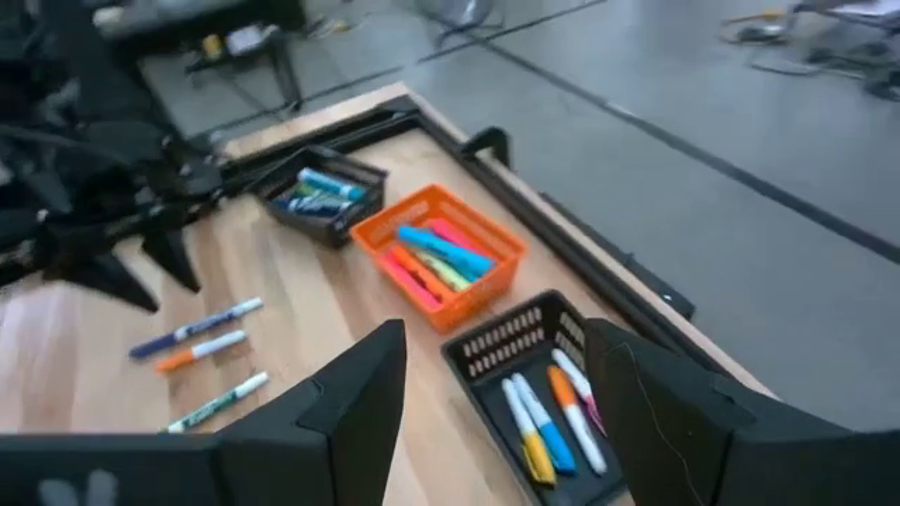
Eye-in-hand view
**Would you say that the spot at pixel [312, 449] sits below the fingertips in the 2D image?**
yes

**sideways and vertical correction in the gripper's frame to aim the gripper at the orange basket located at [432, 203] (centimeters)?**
left 3.3 cm and down 7.2 cm

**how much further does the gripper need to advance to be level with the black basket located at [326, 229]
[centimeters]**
approx. 39.0 cm

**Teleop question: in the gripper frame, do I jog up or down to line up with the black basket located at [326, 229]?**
down

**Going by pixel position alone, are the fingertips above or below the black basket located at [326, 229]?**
below

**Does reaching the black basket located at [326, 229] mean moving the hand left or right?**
left

